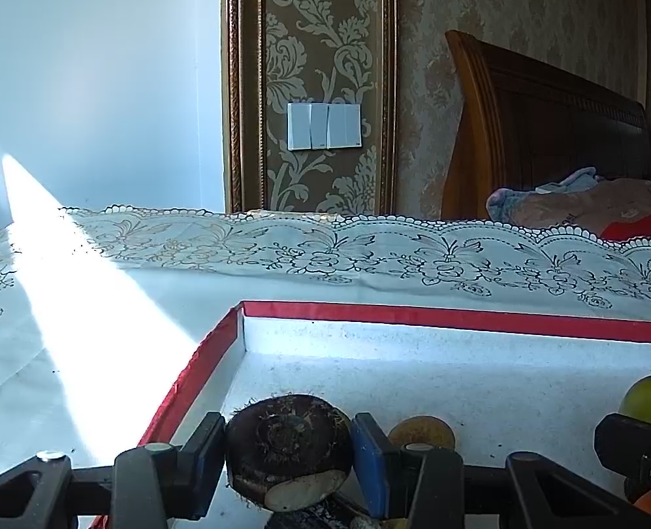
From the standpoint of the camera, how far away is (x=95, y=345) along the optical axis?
0.970ft

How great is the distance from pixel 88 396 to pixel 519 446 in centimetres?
23.1

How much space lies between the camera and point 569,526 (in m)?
0.063

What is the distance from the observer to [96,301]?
0.359m

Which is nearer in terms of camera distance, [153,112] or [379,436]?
[379,436]

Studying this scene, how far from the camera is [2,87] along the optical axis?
61.1cm

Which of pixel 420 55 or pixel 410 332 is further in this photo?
pixel 420 55

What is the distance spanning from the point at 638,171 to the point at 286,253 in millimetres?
2198

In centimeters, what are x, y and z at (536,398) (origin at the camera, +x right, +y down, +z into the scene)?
(12.2, 7.4, 25.3)

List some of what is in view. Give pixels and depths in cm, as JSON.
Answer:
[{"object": "red-rimmed tray", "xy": [457, 318], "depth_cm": 28.7}]

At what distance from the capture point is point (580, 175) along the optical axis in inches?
56.80

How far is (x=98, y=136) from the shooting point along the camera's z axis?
0.727 metres

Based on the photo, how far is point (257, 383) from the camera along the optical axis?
0.866ft

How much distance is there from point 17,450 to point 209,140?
687 millimetres

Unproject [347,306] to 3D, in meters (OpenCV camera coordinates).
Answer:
(0.013, 0.025, 0.291)

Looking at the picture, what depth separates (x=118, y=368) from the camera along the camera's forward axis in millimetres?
271

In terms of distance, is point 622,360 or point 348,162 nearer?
point 622,360

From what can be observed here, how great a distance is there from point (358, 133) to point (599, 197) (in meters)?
0.765
